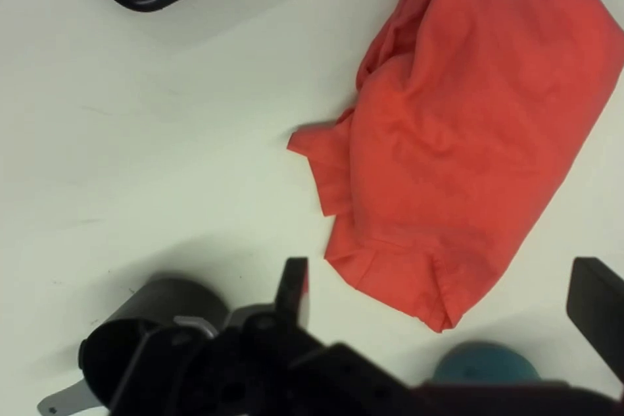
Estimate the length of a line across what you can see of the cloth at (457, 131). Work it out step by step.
Physical size ≈ 17.6 cm
Endpoints: (359, 68), (553, 193)
Size in the image = √((553 - 359)² + (193 - 68)²) = 231 px
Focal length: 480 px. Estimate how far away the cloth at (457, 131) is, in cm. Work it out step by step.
Distance = focal length · physical size / size in the image = 480 · 17.6 / 231 = 36.6 cm
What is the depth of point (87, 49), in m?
0.404
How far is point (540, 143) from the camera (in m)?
0.331
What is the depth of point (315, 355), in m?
0.097
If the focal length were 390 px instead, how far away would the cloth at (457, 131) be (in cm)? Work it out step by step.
Distance = focal length · physical size / size in the image = 390 · 17.6 / 231 = 29.7 cm
